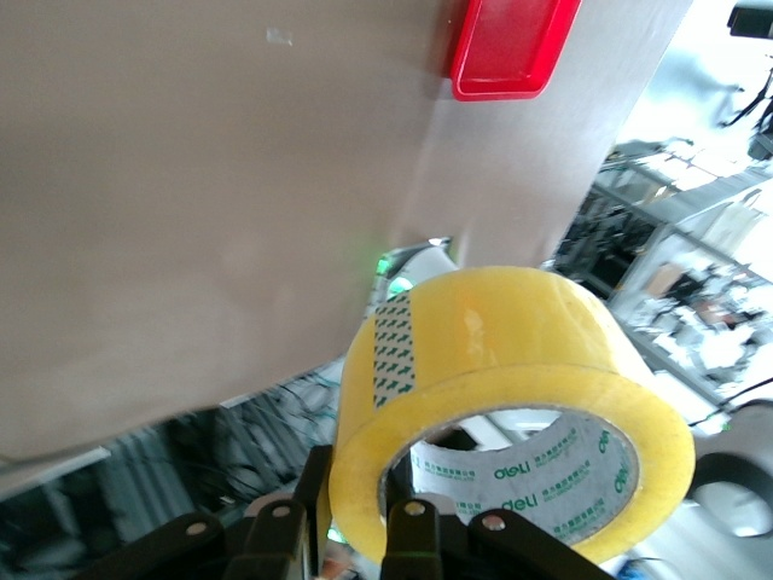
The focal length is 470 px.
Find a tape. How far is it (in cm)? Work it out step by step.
Location: (487, 338)
Edges: (340, 413), (678, 415)
Span in pixels = √((678 − 340)² + (415 − 413)²) = 338 px
Real span ≈ 9.1 cm
Depth = focal length × real span / span in pixels = 470 × 9.1 / 338 = 12.7 cm
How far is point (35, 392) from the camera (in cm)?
59.5
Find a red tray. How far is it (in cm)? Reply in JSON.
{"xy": [511, 42], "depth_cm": 77.8}
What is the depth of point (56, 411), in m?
0.63
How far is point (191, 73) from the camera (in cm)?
48.9
